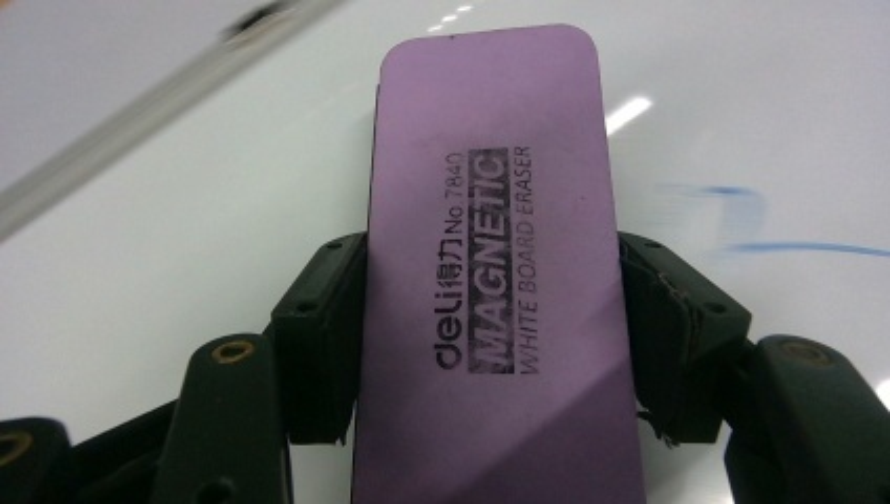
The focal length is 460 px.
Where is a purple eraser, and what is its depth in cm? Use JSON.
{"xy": [498, 406], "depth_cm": 7.6}
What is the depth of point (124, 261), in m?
0.140
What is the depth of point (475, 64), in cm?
9.4
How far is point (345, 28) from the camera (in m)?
0.151
